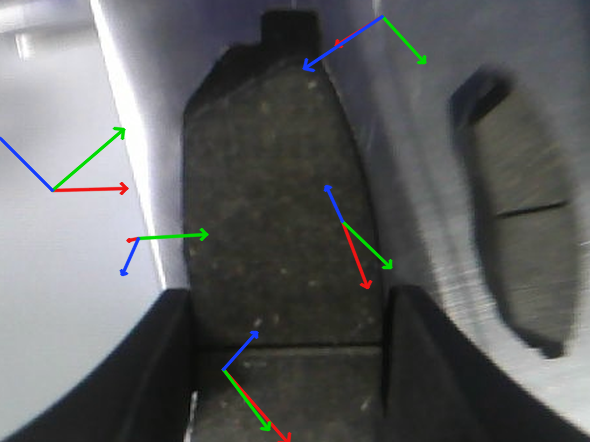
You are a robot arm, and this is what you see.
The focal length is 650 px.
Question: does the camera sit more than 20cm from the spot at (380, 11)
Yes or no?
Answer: Yes.

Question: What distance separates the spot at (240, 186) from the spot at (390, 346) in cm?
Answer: 3.9cm.

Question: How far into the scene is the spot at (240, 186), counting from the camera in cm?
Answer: 11.5cm.

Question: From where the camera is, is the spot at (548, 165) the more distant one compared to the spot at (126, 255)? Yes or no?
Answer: No.

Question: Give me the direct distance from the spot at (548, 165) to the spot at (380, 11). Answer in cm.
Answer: 10.0cm.

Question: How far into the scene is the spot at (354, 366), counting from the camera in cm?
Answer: 11.5cm.

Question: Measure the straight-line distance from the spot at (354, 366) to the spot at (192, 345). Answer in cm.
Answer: 2.8cm.

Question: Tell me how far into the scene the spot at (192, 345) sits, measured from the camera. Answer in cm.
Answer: 11.2cm.

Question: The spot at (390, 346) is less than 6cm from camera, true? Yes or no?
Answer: No.

